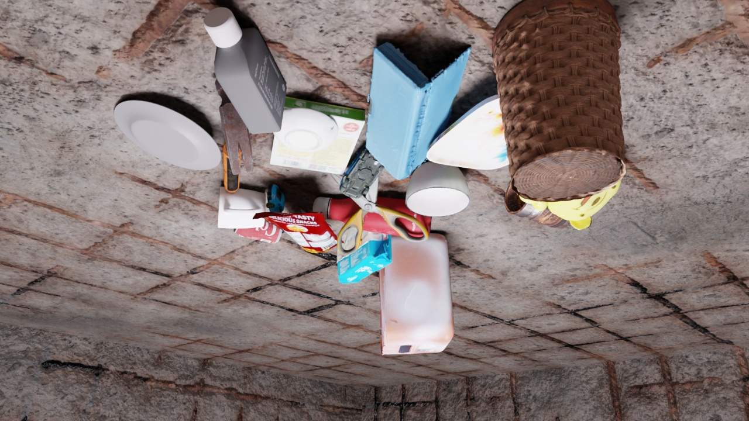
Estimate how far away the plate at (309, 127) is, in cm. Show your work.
Edges: (274, 133), (337, 133)
True size ≈ 9.7 cm
Size in the image = 337 - 274 = 63 px
Focal length ≈ 540 px
Depth = focal length × true size / size in the image = 540 × 9.7 / 63 = 83.1 cm
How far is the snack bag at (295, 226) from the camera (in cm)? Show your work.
Edges: (263, 212), (325, 251)
True size ≈ 14.8 cm
Size in the image = √((325 - 263)² + (251 - 212)²) = 73 px
Depth = focal length × true size / size in the image = 540 × 14.8 / 73 = 109.5 cm
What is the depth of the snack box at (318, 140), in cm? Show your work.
Edges: (273, 134), (354, 147)
True size ≈ 13.5 cm
Size in the image = √((354 - 273)² + (147 - 134)²) = 82 px
Depth = focal length × true size / size in the image = 540 × 13.5 / 82 = 88.9 cm
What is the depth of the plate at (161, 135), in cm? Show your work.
Edges: (114, 108), (220, 161)
True size ≈ 19.4 cm
Size in the image = √((220 - 114)² + (161 - 108)²) = 119 px
Depth = focal length × true size / size in the image = 540 × 19.4 / 119 = 88.0 cm
